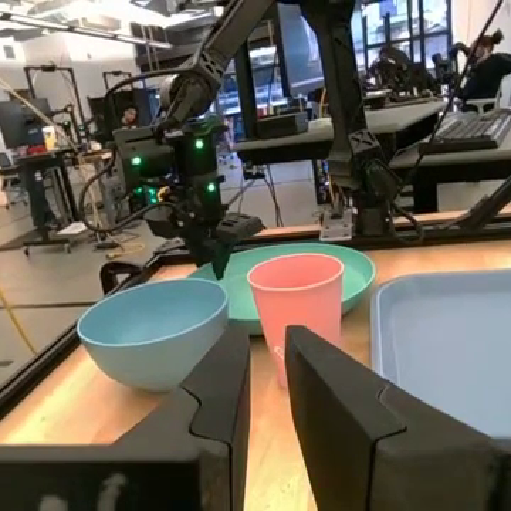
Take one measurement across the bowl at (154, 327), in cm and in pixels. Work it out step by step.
True size ~ 14.3 cm
Opposite edges: (98, 364), (227, 299)
Size in the image = sqrt((227 - 98)**2 + (364 - 299)**2) = 144 px
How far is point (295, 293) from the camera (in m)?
0.371
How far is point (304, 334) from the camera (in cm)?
10.0
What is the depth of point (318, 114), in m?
1.405
